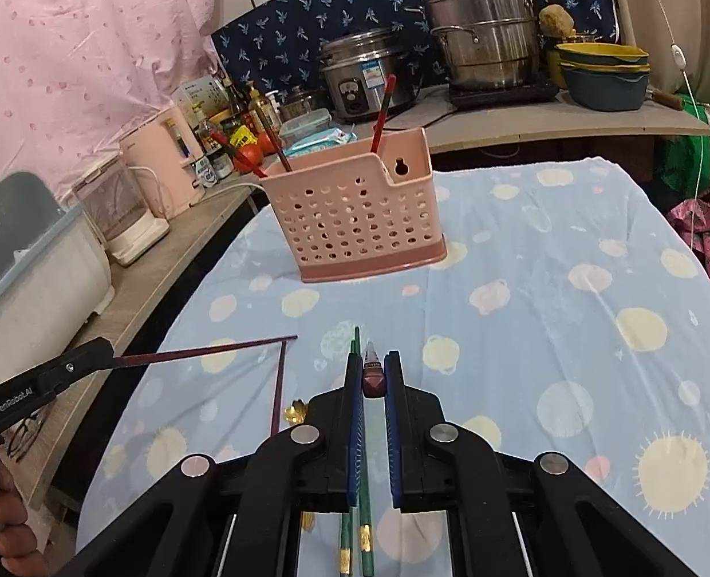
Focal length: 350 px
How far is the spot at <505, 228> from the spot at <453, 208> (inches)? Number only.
4
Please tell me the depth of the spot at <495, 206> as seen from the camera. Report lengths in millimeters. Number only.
453
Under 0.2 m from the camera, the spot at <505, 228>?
No.
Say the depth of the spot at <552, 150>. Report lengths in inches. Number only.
24
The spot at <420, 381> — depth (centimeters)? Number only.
29
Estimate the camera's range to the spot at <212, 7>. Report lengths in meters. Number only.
0.97
